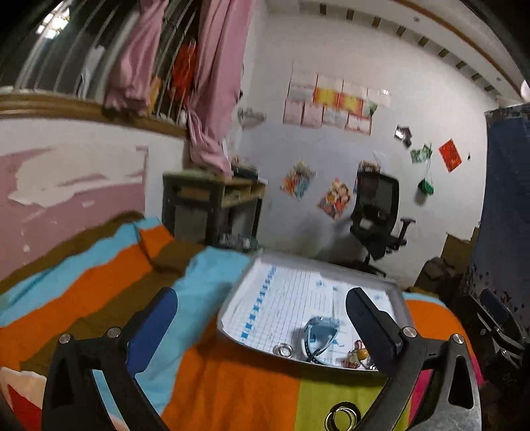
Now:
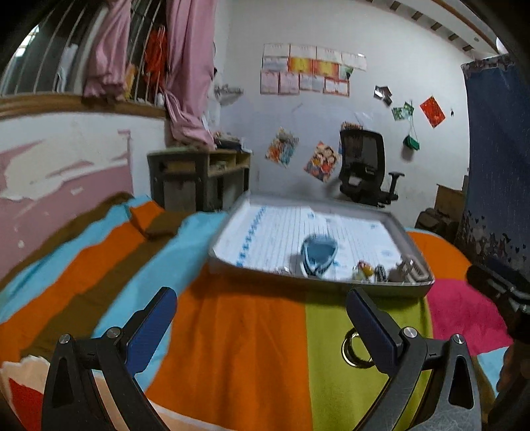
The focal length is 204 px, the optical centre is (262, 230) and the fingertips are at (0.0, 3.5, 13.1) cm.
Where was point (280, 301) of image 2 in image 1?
[278, 375]
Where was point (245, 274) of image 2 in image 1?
[249, 350]
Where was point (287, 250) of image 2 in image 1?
[291, 324]
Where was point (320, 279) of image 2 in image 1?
[318, 364]
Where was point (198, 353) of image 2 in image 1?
[199, 412]
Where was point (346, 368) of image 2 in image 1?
out of view
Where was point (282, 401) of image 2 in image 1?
out of view
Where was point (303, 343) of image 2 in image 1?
[293, 413]
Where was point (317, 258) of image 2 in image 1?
[318, 335]
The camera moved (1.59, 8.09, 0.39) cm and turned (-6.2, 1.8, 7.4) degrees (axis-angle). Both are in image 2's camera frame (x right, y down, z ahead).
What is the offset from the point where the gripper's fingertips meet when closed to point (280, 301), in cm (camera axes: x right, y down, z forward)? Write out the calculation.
Match in image 1: (278, 375)
Lens distortion: too large to triangulate
Estimated depth ~ 24.8 cm
Right of the camera ~ 2.3 cm
Down from the camera ~ 9.0 cm
Offset = (right, down, depth) - fingertips = (2.3, 9.0, 24.8) - (0.0, 3.5, 13.1) = (2.3, 5.5, 11.7) cm
Between the fingers? no
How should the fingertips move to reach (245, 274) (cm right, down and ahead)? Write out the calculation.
Match in image 1: (249, 350)
Lens distortion: too large to triangulate
Estimated depth ~ 25.6 cm
Right of the camera = (x - centre x) * depth / focal length = (245 - 262) * 25.6 / 204 = -2.1 cm
Down from the camera = (y - centre y) * depth / focal length = (274 - 230) * 25.6 / 204 = 5.5 cm
Offset = (right, down, depth) - fingertips = (-2.1, 5.5, 25.6) - (0.0, 3.5, 13.1) = (-2.1, 2.0, 12.5) cm
Between the fingers? no
